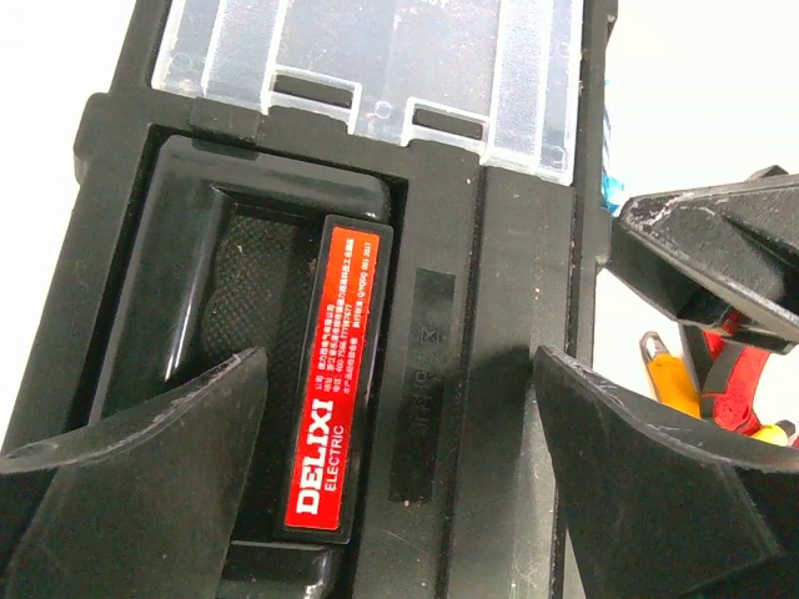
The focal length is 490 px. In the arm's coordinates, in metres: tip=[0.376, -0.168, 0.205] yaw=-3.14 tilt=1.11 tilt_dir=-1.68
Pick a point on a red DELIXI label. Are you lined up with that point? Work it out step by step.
Red DELIXI label: pixel (331, 399)
Going straight down, the gripper lands at: (395, 360)
Error right in the image ~ -0.019 m
Error up in the image ~ -0.011 m
Image right, in the arm's axes = (cos(yaw), sin(yaw)) = (cos(-3.14), sin(-3.14)) = (-1.000, -0.002)
Image up, in the arm's axes = (-sin(yaw), cos(yaw)) = (0.002, -1.000)
Move = error right * image right + error up * image up = -0.019 * (-1.000, -0.002) + (-0.011) * (0.002, -1.000) = (0.019, 0.011) m
Target = tip + move = (0.376, -0.168) + (0.019, 0.011) = (0.395, -0.157) m
Length of the move = sqrt(0.019**2 + 0.011**2) = 0.022 m
Lined up (within 0.02 m)? 0.022 >= 0.02, so no
